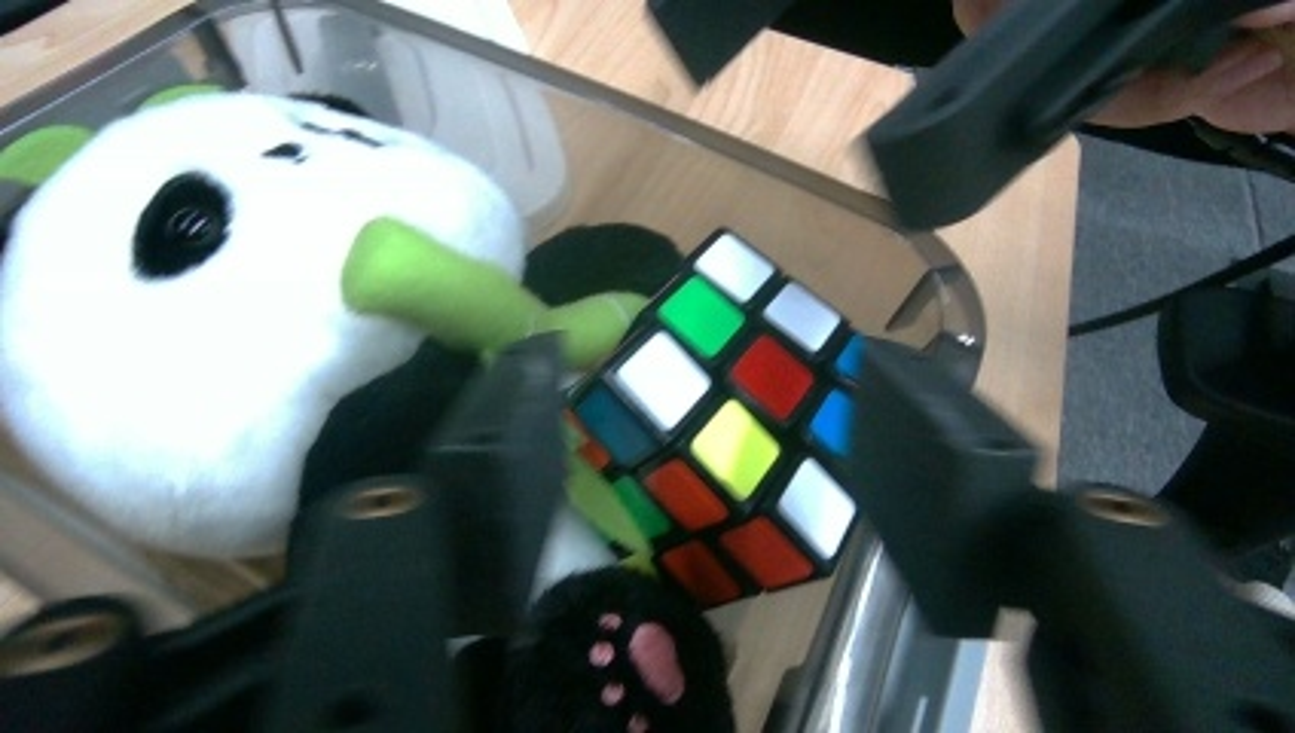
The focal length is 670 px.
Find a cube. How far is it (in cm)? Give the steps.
Position in the image: (719, 419)
Edge pixels: (627, 337), (850, 528)
Apparent span = sqrt((850 - 627)^2 + (528 - 337)^2) = 294 px
Actual span ≈ 5.2 cm
Depth = focal length * actual span / apparent span = 670 * 5.2 / 294 = 11.9 cm
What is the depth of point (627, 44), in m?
0.42
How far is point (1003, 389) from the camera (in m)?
0.30
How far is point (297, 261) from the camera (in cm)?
14.0
